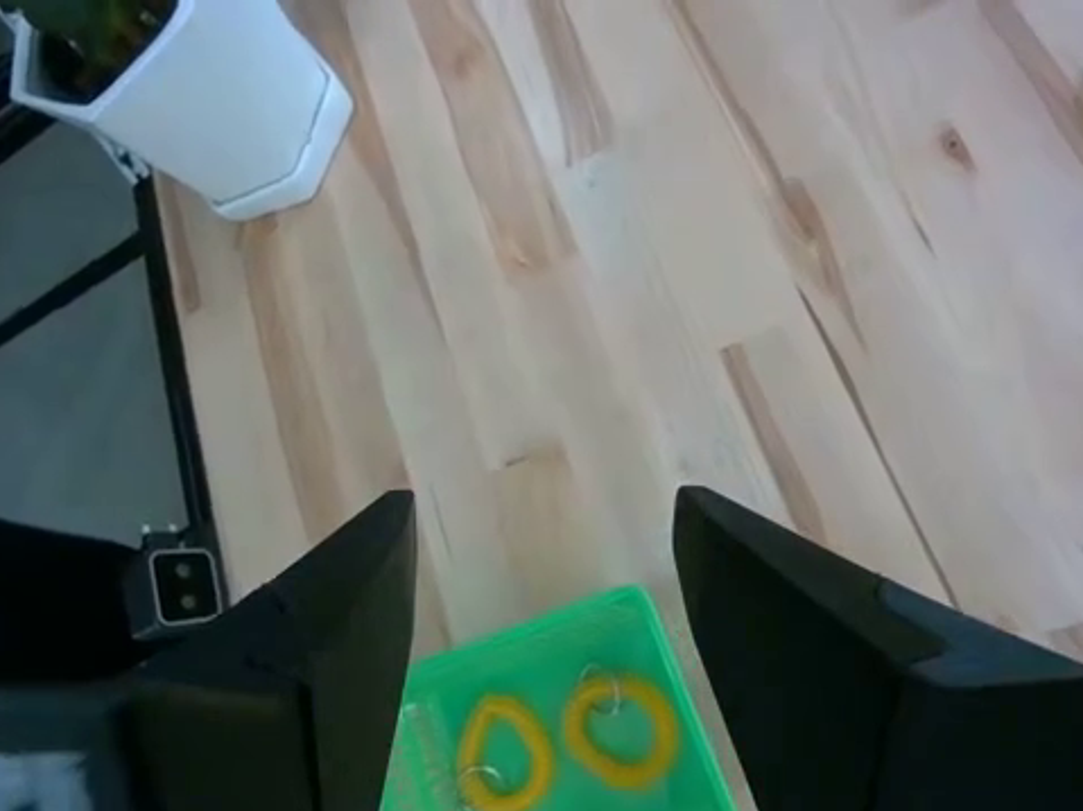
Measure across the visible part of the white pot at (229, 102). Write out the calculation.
Real size ≈ 17.6 cm
Edge pixels: (37, 109), (351, 109)
Size in pixels = 351 − 37 = 314 px
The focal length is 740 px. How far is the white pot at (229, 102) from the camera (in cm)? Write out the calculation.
Distance = focal length × real size ÷ size in pixels = 740 × 17.6 ÷ 314 = 41.5 cm
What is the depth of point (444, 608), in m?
0.388
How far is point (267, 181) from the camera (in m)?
0.458
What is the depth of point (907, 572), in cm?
30.2
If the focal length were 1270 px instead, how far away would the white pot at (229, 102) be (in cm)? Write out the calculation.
Distance = focal length × real size ÷ size in pixels = 1270 × 17.6 ÷ 314 = 71.2 cm
